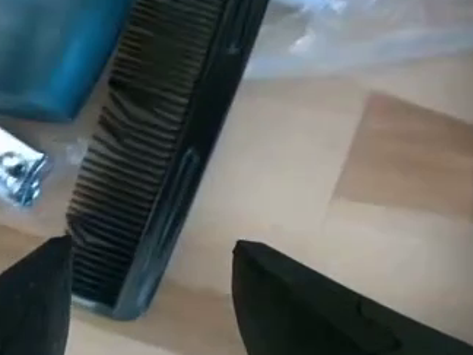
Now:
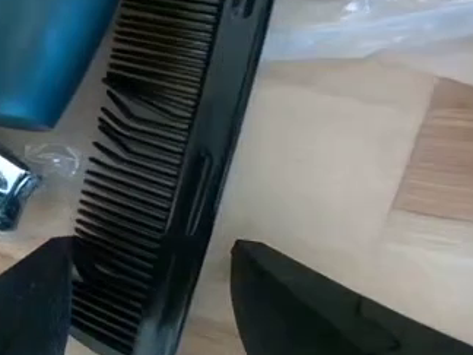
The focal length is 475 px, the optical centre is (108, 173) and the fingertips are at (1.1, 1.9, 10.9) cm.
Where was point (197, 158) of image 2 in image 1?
[184, 150]
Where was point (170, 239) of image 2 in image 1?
[154, 217]
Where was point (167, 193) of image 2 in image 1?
[155, 180]
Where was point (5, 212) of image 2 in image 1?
[24, 189]
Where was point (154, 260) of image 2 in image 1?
[138, 233]
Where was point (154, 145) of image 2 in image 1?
[146, 141]
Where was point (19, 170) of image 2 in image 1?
[38, 154]
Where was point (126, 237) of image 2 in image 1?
[116, 214]
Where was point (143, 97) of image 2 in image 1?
[141, 101]
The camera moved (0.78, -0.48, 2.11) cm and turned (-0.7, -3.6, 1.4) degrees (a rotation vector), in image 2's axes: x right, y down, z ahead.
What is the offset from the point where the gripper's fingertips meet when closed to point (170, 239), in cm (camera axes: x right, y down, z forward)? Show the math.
Match in image 1: (154, 217)
Lens distortion: small
Without the rotation = (154, 217) rotated by (0.7, 3.6, -1.4) degrees = (185, 210)
Disparity in y = 210 − 239 = -29 px
Pixels from centre = 210 − 173 = 37 px
Depth = (focal length × move down − pixels from centre × move ahead) / disparity = (475 × (-0.48) − 37 × 2.11) / (-29) = (-228 − 78.07) / (-29) = -306.07 / (-29) = 10.6 cm
Right of the camera = (x − centre x) × depth / focal length = (170 − 108) × 10.6 / 475 = 1.4 cm
Down from the camera = (y − centre y) × depth / focal length = (239 − 173) × 10.6 / 475 = 1.5 cm
Offset = (right, down, depth) − fingertips = (1.4, 1.5, 10.6) − (1.1, 1.9, 10.9) = (0.3, -0.4, -0.3) cm
Between the fingers? yes
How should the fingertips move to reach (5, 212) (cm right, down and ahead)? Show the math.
Match in image 1: (24, 189)
Lens distortion: small
Without the rotation = (24, 189) rotated by (0.7, 3.6, -1.4) degrees = (55, 185)
Disparity in x = 55 − 5 = 50 px
Pixels from centre = 55 − 108 = -53 px
Depth = (focal length × move right − pixels from centre × move ahead) / disparity = (475 × 0.78 − (-53) × 2.11) / 50 = (370.5 − (-111.83)) / 50 = 482.33 / 50 = 9.6 cm
Right of the camera = (x − centre x) × depth / focal length = (5 − 108) × 9.6 / 475 = -2.1 cm
Down from the camera = (y − centre y) × depth / focal length = (212 − 173) × 9.6 / 475 = 0.8 cm
Offset = (right, down, depth) − fingertips = (-2.1, 0.8, 9.6) − (1.1, 1.9, 10.9) = (-3.2, -1.1, -1.3) cm
Between the fingers? maybe
